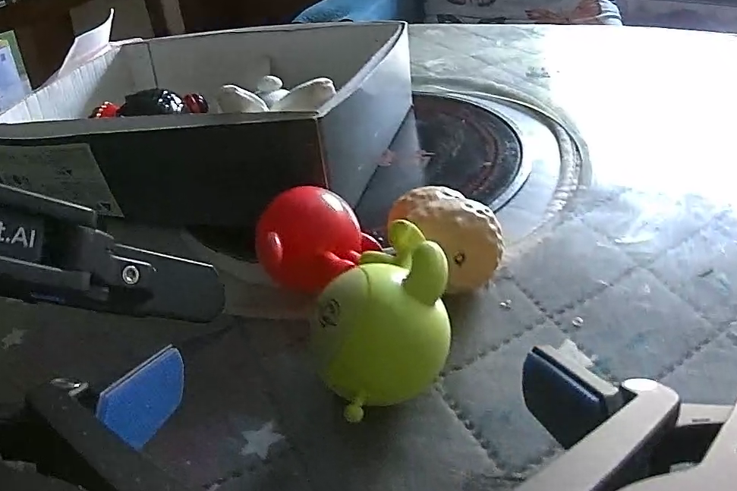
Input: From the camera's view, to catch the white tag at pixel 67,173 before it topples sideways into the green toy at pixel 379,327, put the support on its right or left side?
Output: right
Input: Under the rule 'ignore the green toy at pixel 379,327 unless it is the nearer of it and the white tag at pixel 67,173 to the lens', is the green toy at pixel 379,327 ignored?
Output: no
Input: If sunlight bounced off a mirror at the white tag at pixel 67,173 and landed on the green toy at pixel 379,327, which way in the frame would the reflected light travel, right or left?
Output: right
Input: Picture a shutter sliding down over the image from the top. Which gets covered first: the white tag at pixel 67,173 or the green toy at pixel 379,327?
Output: the white tag
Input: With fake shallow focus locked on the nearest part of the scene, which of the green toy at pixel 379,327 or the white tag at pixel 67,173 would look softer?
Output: the white tag
